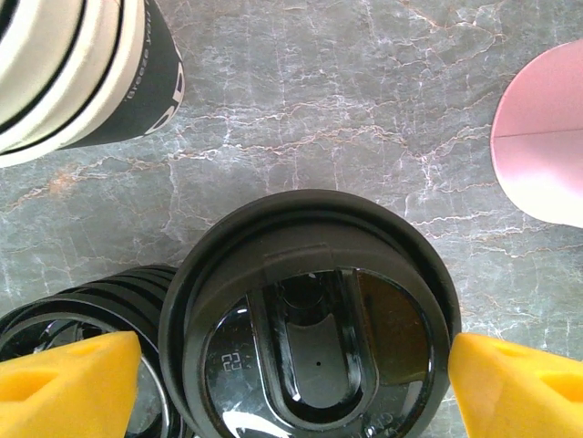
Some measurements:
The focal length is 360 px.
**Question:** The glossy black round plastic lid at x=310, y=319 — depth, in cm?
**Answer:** 8.9 centimetres

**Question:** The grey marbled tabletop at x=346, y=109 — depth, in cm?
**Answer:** 20.1 centimetres

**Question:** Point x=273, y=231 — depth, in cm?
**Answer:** 9.8 centimetres

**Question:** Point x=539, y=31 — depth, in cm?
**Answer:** 20.1 centimetres

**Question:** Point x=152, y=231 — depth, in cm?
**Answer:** 20.6 centimetres

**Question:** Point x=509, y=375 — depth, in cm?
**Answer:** 6.9 centimetres

